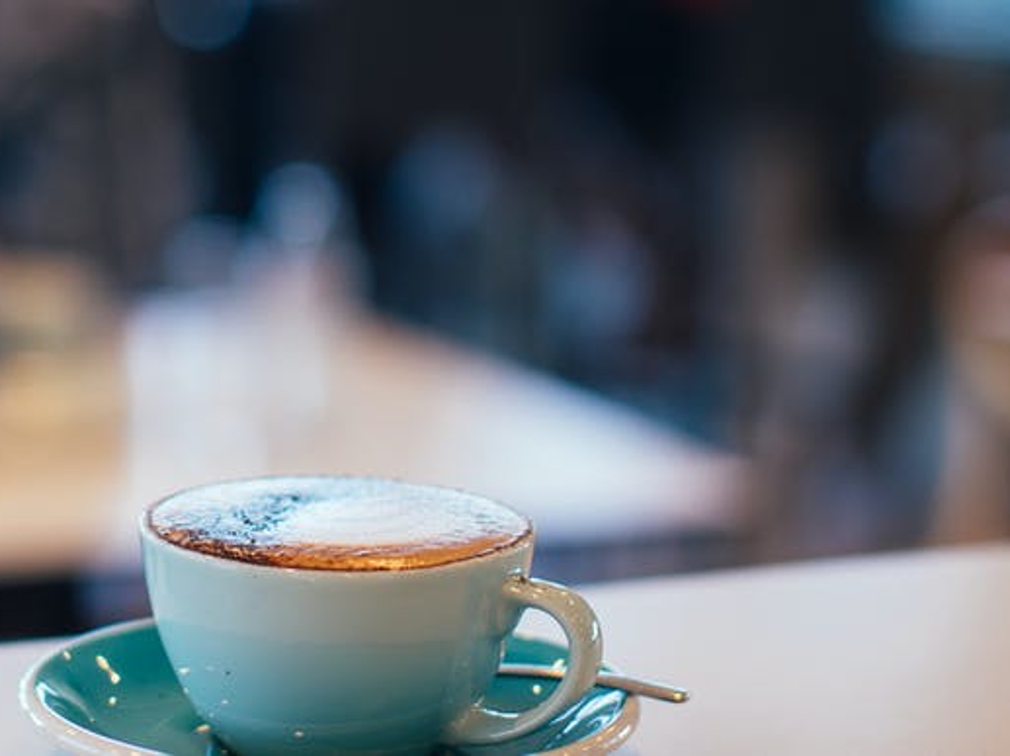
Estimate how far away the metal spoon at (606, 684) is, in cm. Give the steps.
Edge pixels: (499, 666), (690, 696)
Real size across the line of sight ~ 5.5 cm
Apparent size = sqrt((690 - 499)**2 + (696 - 666)**2) = 193 px
Focal length ~ 2410 px
Depth = focal length * real size / apparent size = 2410 * 5.5 / 193 = 68.7 cm
